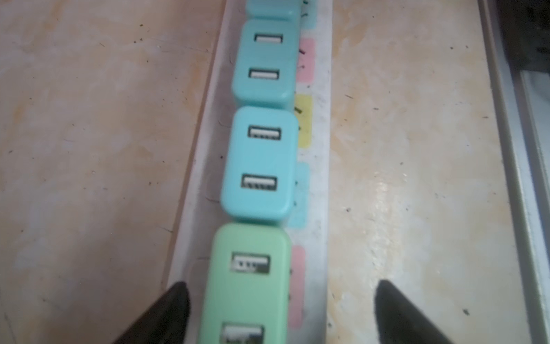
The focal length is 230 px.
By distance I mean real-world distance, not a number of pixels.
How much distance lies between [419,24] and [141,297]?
283mm

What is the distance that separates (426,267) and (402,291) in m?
0.020

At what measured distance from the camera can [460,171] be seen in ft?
0.515

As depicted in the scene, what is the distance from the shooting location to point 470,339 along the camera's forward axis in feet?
0.428

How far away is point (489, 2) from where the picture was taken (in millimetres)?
196

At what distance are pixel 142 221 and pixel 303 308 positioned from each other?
0.367ft

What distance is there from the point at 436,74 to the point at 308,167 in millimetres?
141

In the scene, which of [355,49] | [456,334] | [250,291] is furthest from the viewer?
[355,49]

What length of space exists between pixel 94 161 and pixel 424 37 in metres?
0.273

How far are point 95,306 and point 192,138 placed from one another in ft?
0.357

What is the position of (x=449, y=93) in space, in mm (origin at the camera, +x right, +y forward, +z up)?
(136, 174, 58)

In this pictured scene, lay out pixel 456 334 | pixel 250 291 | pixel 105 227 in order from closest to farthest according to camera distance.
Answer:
pixel 250 291 → pixel 456 334 → pixel 105 227

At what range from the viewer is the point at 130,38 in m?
0.196

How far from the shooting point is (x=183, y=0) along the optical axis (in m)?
0.207

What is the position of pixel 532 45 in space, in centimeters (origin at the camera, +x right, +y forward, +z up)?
(20.6, 17.4, 9.5)

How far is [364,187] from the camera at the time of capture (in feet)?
0.511

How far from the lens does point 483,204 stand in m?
0.150

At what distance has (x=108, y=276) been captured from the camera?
146 millimetres

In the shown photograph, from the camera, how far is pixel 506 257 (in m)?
0.141

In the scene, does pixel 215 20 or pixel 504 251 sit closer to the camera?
pixel 504 251

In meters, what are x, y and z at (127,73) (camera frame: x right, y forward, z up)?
(-0.118, 0.186, 0.074)

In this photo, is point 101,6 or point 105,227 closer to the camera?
point 105,227

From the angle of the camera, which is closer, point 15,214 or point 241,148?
point 241,148
